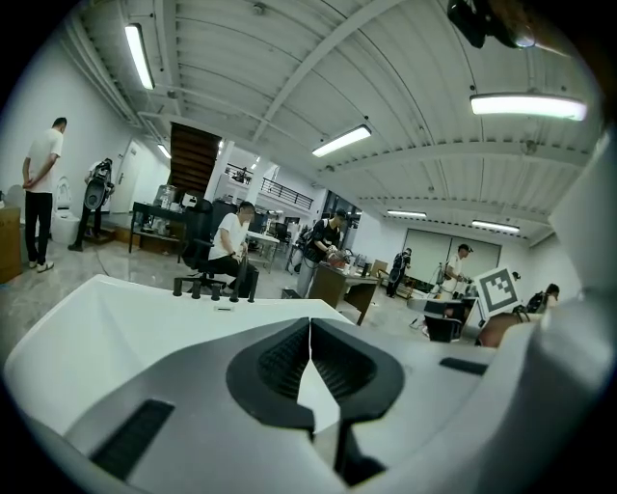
I need to know: is the fittings at (x=214, y=287) nearer the camera than the spot at pixel (x=386, y=316) is? -> yes
Depth of the spot at pixel (x=265, y=148) from the viewer? Use m. -> approximately 2.91 m
Quick one: depth of the spot at pixel (x=336, y=160)? Use m. -> approximately 3.04 m
So which is further, the spot at pixel (x=329, y=270) or the spot at pixel (x=335, y=164)? -> the spot at pixel (x=335, y=164)
Measure the straight-line distance from the spot at pixel (x=322, y=236) to the fittings at (x=214, y=287). Use m. -> approximately 1.52 m
is the spot at pixel (x=378, y=263) behind the spot at pixel (x=322, y=236) depth-wise -> yes
What's the distance between the spot at pixel (x=336, y=160) and the spot at pixel (x=386, y=316)? Use m. -> approximately 3.62 m
